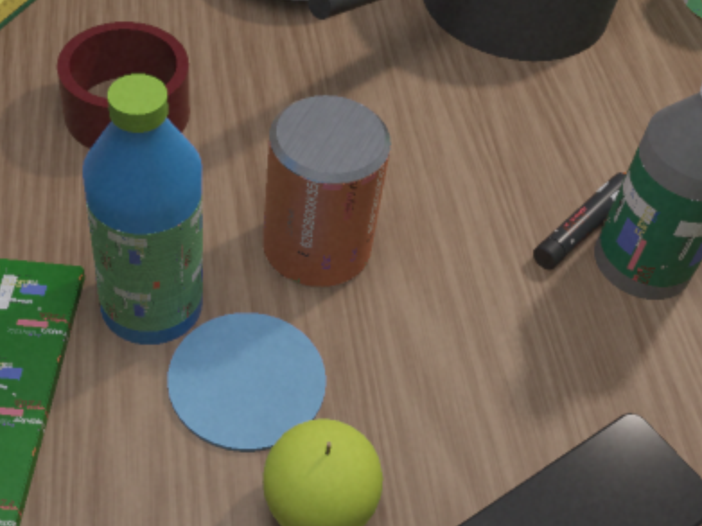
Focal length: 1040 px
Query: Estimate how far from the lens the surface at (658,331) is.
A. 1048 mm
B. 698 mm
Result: B. 698 mm
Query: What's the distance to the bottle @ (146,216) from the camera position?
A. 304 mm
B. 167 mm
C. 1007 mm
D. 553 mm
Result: D. 553 mm
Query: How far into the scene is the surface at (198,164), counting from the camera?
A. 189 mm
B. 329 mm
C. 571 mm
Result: C. 571 mm
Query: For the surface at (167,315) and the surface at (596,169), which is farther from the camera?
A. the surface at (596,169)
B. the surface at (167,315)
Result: A. the surface at (596,169)
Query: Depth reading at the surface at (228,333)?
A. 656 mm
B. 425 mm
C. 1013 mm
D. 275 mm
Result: A. 656 mm
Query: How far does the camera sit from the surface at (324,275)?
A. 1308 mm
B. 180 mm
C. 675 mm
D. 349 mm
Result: C. 675 mm
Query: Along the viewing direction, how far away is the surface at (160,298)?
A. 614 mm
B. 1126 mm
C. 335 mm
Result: A. 614 mm
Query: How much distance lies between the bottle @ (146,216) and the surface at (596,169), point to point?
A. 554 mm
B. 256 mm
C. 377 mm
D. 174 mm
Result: C. 377 mm
